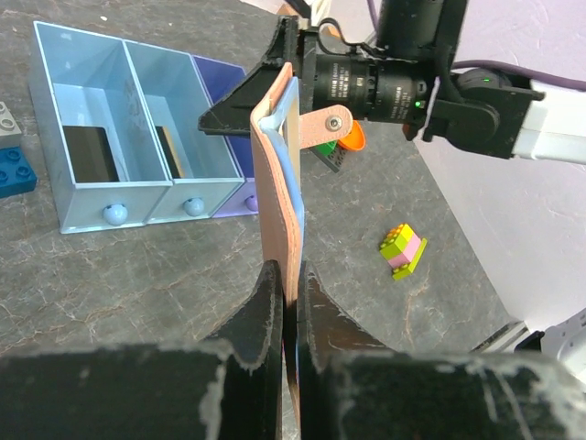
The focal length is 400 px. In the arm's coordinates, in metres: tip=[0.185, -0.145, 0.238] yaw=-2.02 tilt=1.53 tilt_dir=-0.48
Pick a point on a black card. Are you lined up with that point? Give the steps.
Black card: at (91, 153)
Where the gripper would land if lowered vertically: (116, 393)
Error right in the picture ~ -0.077 m
Error up in the picture ~ 0.201 m
Picture right, in the arm's axes = (cos(yaw), sin(yaw)) = (cos(-2.02), sin(-2.02)) = (-0.434, -0.901)
Picture up, in the arm's axes = (-sin(yaw), cos(yaw)) = (0.901, -0.434)
Move = error right * picture right + error up * picture up = -0.077 * (-0.434, -0.901) + 0.201 * (0.901, -0.434) = (0.215, -0.018) m
New position = tip + move = (0.185, -0.145) + (0.215, -0.018) = (0.400, -0.163) m
Distance to move = sqrt(0.215**2 + (-0.018)**2) = 0.216 m
Lined up (within 0.02 m)? 0.216 >= 0.02, so no
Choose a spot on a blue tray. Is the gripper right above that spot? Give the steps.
Blue tray: at (81, 206)
Where the gripper would land if lowered vertically: (116, 393)
Error right in the picture ~ -0.069 m
Error up in the picture ~ 0.118 m
Picture right, in the arm's axes = (cos(yaw), sin(yaw)) = (cos(-2.02), sin(-2.02)) = (-0.434, -0.901)
Picture up, in the arm's axes = (-sin(yaw), cos(yaw)) = (0.901, -0.434)
Move = error right * picture right + error up * picture up = -0.069 * (-0.434, -0.901) + 0.118 * (0.901, -0.434) = (0.136, 0.011) m
New position = tip + move = (0.185, -0.145) + (0.136, 0.011) = (0.321, -0.134) m
Distance to move = sqrt(0.136**2 + 0.011**2) = 0.136 m
Lined up (within 0.02 m)? 0.136 >= 0.02, so no
